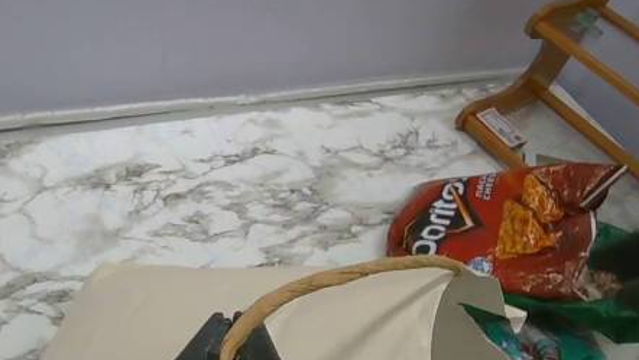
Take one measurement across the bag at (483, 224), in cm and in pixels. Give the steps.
Physical size ≈ 18.9 cm
Opposite edges: (394, 219), (595, 232)
Apparent size = √((595 − 394)² + (232 − 219)²) = 201 px
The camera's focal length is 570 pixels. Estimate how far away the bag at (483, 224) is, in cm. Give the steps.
Distance from the camera = focal length × physical size ÷ apparent size = 570 × 18.9 ÷ 201 = 53.6 cm
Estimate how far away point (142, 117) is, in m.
0.689
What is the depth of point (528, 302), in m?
0.490
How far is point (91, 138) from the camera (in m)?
0.652
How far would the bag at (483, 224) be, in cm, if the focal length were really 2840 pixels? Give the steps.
Distance from the camera = focal length × physical size ÷ apparent size = 2840 × 18.9 ÷ 201 = 267.0 cm
